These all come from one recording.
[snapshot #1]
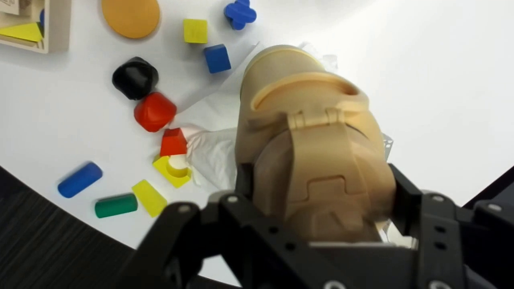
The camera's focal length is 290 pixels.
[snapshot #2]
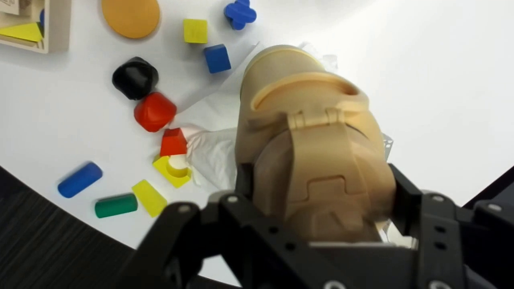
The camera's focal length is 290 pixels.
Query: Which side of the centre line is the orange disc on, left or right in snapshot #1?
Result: Left.
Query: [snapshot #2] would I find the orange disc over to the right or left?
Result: Left.
